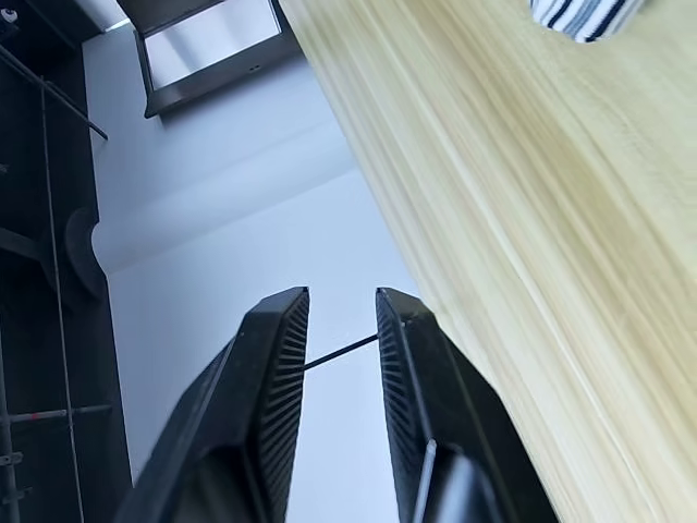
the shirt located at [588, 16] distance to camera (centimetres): 14.1
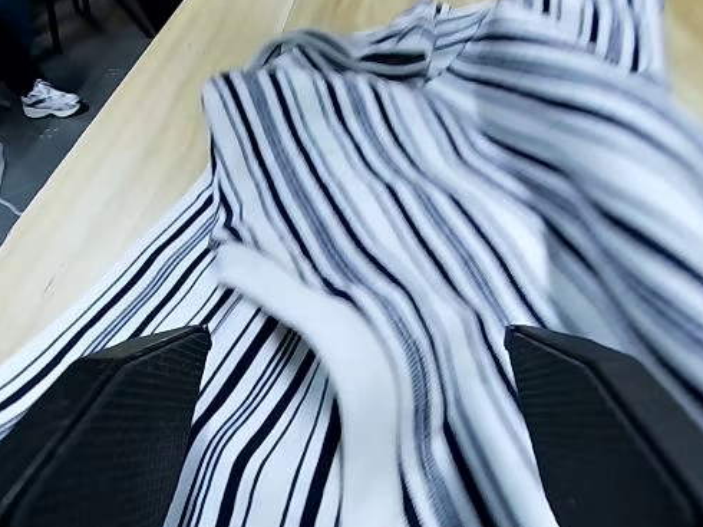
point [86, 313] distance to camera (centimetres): 15.5
